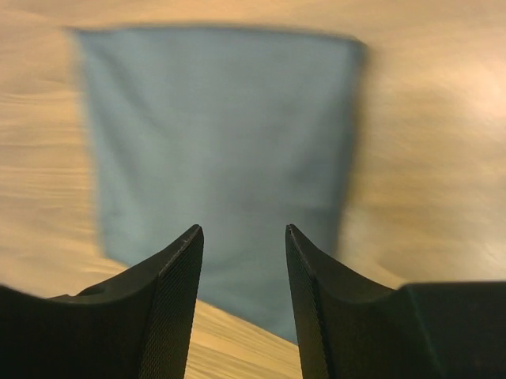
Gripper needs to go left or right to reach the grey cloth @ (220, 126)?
left

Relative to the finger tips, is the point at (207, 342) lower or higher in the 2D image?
Lower

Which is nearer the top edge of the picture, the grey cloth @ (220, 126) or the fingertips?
The grey cloth @ (220, 126)

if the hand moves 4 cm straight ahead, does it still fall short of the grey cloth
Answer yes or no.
Yes

